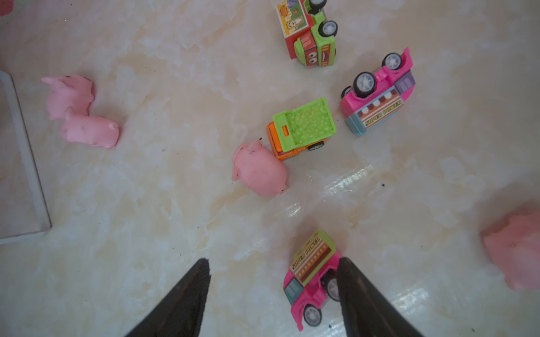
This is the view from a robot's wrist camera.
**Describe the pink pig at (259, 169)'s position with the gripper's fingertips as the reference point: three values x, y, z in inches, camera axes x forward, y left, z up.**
[1.5, 0.3, 1.7]

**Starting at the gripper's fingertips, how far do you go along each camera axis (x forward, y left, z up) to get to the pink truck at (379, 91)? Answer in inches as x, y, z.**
[1.2, -2.8, 3.6]

